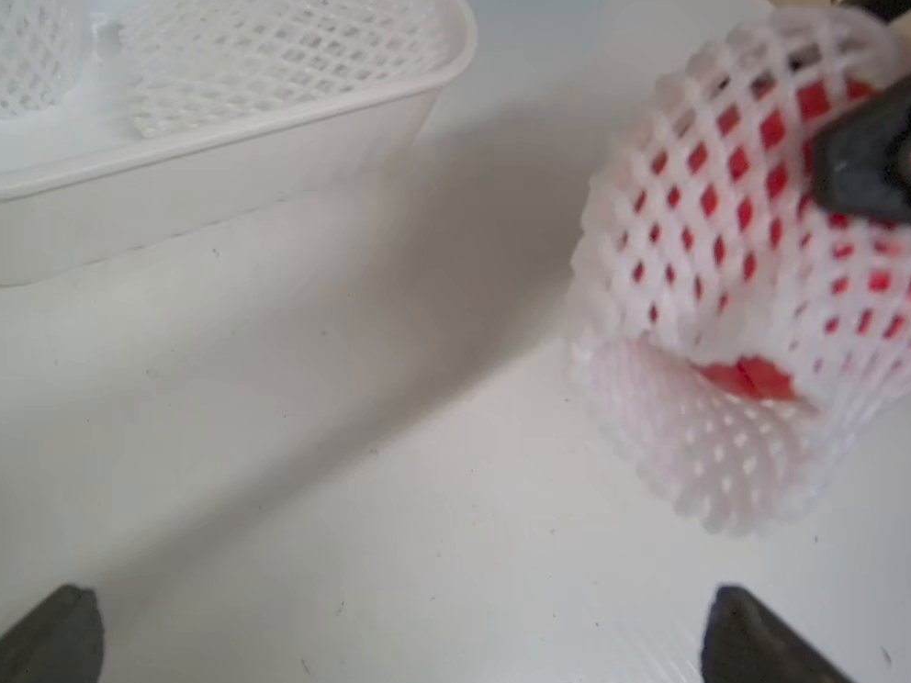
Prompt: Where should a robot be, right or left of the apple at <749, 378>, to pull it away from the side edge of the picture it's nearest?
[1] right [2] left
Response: [2] left

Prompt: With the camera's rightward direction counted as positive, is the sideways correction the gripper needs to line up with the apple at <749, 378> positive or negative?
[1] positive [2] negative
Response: [1] positive

